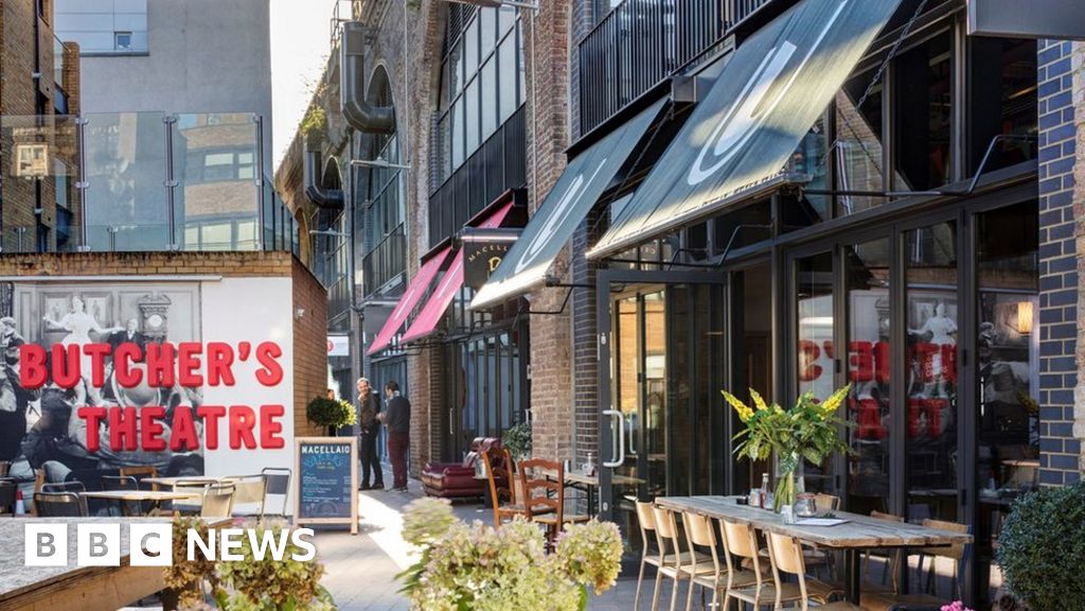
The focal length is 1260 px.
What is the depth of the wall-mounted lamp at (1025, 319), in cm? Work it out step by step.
Edge pixels: (1025, 300), (1025, 334)
Actual size ≈ 17.0 cm
Size in the image = 334 − 300 = 34 px
Distance from the camera = focal length × actual size / size in the image = 1260 × 17.0 / 34 = 630.0 cm
